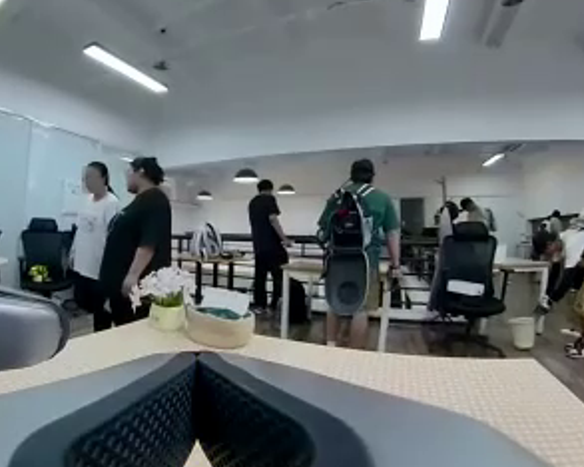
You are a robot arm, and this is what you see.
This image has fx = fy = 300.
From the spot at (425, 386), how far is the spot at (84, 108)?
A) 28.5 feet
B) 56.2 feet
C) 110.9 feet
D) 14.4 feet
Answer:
D
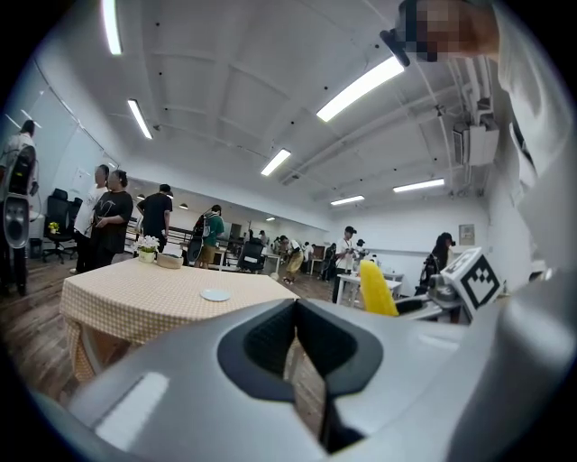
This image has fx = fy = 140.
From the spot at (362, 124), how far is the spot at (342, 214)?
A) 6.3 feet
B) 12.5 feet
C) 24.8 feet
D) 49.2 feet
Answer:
B
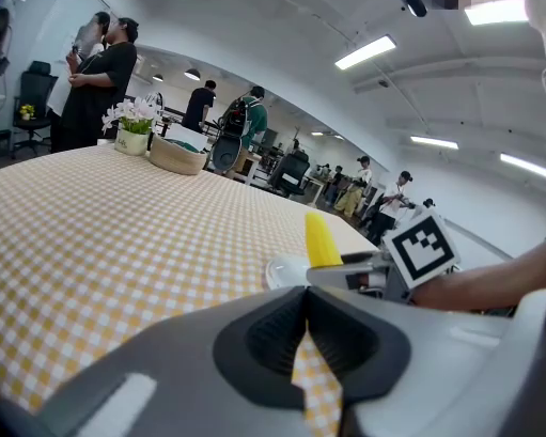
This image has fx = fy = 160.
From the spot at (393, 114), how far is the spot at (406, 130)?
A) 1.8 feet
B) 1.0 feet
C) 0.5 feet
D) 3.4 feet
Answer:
A
